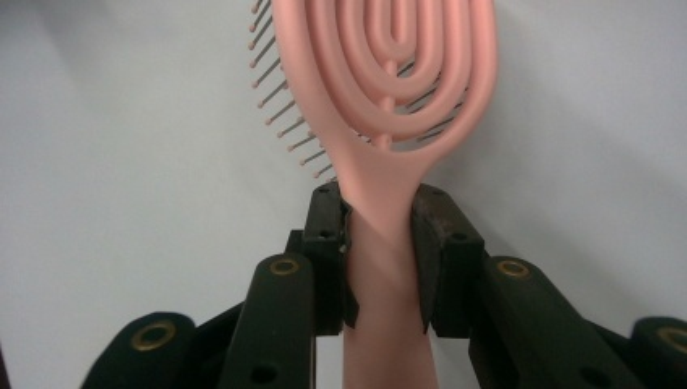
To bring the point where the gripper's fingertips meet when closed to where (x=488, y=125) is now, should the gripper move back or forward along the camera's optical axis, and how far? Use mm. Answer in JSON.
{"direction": "forward", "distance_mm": 31}

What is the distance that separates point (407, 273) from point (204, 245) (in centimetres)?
10.2

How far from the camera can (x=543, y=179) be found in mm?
133

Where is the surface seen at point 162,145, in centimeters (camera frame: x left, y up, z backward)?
(9.0, 2.5, -17.5)

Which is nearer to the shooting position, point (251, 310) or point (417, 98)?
point (251, 310)

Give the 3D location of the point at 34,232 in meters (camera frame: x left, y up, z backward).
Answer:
(0.155, -0.019, -0.176)

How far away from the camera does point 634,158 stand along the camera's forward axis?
12.8cm

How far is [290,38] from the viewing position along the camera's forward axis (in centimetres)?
7.9

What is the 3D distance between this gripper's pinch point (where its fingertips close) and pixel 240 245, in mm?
66

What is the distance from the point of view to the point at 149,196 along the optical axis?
0.167m

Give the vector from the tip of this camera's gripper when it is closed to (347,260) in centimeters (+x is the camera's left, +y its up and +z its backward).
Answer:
(0.8, -0.8, 2.4)

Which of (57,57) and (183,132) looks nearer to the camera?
(183,132)

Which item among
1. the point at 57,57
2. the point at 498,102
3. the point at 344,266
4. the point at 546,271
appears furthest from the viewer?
the point at 57,57

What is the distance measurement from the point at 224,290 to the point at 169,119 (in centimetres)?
9.4

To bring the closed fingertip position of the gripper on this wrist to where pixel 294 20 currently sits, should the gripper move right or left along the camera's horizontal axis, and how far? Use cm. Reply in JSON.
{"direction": "left", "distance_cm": 2.0}

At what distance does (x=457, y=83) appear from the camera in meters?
0.098

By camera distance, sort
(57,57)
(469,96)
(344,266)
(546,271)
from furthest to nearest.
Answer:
(57,57), (546,271), (469,96), (344,266)

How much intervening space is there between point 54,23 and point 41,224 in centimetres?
13.7

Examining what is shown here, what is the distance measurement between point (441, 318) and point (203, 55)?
0.588 feet

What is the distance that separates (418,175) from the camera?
3.69 inches

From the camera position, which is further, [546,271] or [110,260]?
[110,260]

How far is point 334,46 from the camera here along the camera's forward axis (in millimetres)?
85

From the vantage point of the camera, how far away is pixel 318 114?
83 mm

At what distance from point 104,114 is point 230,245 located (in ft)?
0.367

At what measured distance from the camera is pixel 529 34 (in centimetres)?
15.2

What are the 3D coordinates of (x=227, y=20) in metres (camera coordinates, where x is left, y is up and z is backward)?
(0.063, 0.096, -0.192)

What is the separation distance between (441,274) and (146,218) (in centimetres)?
14.5
